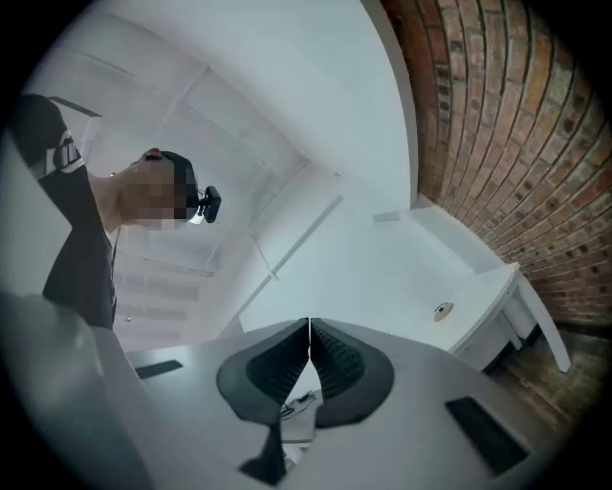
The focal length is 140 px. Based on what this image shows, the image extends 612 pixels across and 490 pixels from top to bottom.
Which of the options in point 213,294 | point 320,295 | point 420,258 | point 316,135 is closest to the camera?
point 420,258

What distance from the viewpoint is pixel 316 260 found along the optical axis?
149.6 centimetres

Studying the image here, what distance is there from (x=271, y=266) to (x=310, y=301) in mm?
690

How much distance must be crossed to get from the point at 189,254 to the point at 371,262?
10.203 feet

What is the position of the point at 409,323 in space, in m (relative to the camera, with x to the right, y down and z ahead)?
(0.773, 0.565, 0.855)

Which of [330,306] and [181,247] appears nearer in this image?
[330,306]

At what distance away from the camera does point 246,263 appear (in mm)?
2124

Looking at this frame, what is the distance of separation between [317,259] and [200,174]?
1.894 m

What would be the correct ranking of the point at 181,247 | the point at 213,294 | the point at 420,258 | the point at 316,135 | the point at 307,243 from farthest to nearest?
the point at 213,294 > the point at 181,247 > the point at 307,243 > the point at 316,135 > the point at 420,258

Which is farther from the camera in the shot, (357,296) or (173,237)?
(173,237)

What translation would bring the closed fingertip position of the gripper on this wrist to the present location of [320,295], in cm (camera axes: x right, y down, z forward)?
(15.7, 41.0, 125.0)

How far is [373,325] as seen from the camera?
1.007 metres

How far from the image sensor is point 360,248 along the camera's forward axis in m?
1.252

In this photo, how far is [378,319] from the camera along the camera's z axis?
1003mm

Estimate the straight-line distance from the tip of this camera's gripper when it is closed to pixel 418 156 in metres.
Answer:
0.941

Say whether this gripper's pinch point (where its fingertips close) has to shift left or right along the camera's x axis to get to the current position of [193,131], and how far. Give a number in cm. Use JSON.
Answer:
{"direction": "left", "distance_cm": 130.6}

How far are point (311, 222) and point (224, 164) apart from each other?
1.430 metres

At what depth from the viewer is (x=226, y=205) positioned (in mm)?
2037

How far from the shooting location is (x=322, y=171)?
5.580 feet

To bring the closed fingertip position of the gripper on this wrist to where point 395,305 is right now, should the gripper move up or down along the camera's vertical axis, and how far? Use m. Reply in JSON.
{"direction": "down", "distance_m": 0.394}

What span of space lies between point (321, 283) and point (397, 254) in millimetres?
738

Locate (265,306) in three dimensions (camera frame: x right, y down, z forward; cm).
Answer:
(-51.9, 76.8, 175.9)

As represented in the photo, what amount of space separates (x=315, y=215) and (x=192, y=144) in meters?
1.761

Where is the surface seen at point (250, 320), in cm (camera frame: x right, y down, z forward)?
(-79.5, 104.3, 187.2)

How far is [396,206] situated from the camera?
3.267 feet

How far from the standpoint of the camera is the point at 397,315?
927 mm

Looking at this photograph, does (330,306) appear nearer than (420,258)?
No
